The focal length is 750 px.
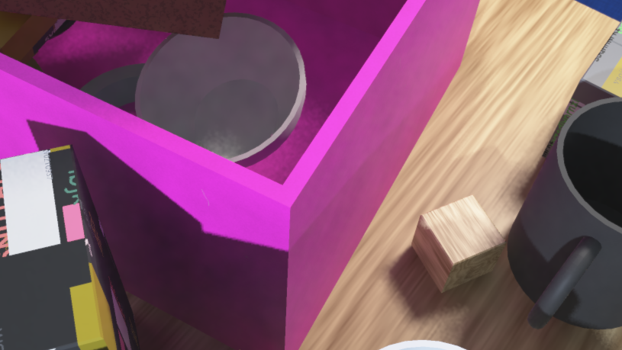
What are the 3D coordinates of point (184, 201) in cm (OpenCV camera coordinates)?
(-5.1, 1.1, 30.2)

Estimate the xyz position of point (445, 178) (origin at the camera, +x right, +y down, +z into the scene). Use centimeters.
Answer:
(8.6, 0.2, 48.2)

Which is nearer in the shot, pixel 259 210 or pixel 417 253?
pixel 259 210

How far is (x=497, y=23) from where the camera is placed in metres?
0.564

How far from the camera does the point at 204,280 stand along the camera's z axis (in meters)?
0.356

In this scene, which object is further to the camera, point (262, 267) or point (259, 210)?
point (262, 267)

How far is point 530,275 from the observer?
42.5 cm

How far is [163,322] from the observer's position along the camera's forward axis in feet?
1.370

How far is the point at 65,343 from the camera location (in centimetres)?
24.3

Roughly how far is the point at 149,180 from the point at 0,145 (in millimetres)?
98

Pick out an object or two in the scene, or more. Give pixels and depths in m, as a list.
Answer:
- block (457, 242): 0.414 m
- mug (572, 224): 0.371 m
- bowl (226, 88): 0.465 m

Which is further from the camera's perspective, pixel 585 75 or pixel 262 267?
pixel 585 75

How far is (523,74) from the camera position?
0.536 metres

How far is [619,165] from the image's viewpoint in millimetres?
440

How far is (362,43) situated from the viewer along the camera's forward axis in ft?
1.779

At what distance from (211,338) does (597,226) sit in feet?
0.686

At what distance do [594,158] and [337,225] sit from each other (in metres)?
0.175

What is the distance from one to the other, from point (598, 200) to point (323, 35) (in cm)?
22.0
